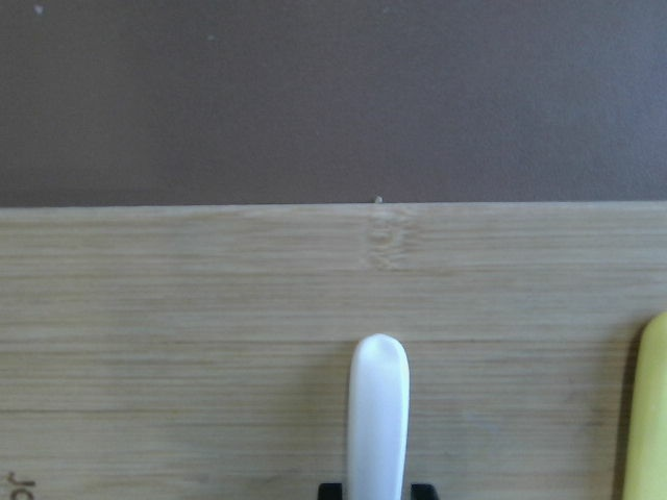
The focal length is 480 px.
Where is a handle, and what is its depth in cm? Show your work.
Pixel: (380, 374)
Edge pixels: (348, 416), (406, 418)
Size in the image = sqrt((406 - 348)**2 + (418 - 416)**2) = 58 px
True size ~ 1.7 cm
Distance from the camera = focal length * true size / size in the image = 480 * 1.7 / 58 = 14.1 cm
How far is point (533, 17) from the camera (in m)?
0.151
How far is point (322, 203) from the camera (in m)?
0.158
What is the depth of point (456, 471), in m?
0.152
